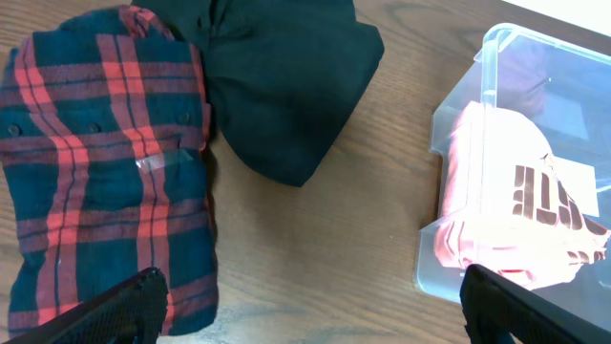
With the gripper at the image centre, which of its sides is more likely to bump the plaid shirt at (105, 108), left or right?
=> left
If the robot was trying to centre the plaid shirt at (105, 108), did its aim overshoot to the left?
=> no
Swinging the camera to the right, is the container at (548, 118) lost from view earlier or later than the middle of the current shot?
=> later
